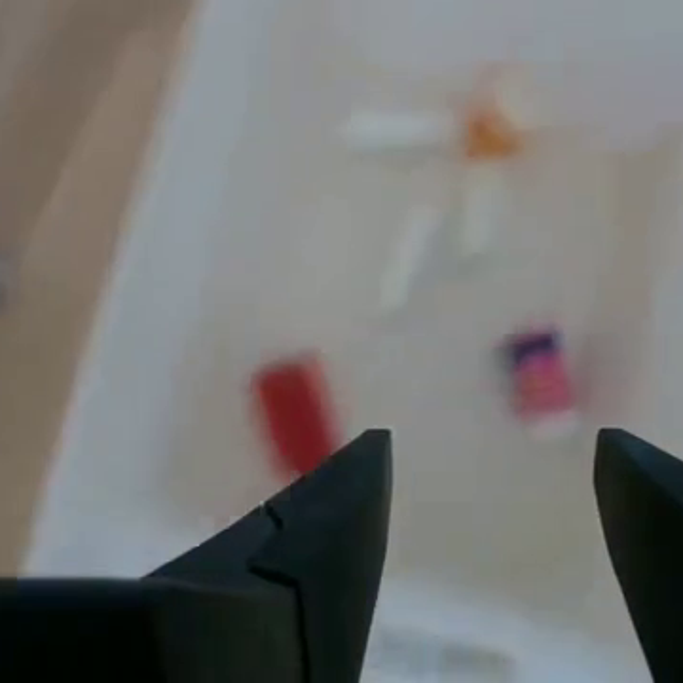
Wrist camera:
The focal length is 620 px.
<question>Does a leftward nudge carry the orange cap near (488, 133) away from the centre or toward the centre of the image?</question>
<answer>toward the centre</answer>
<question>If you sort the pink-purple vial and the bottle near (295, 406) by negative x ascending, which is at index 0, the bottle near (295, 406) or the pink-purple vial?</question>
<answer>the pink-purple vial</answer>
<question>To set a sponge in the opposite half of the image from the pink-purple vial, should the robot put it in the right or left half?</question>
<answer>left</answer>
<question>If this picture were rotated 90 degrees counterclockwise, which of the bottle near (295, 406) or the orange cap near (488, 133) would be further left?</question>
<answer>the orange cap</answer>
<question>From the camera's view, is it untrue that the bottle near (295, 406) is not to the right of the orange cap near (488, 133)?</question>
<answer>no</answer>
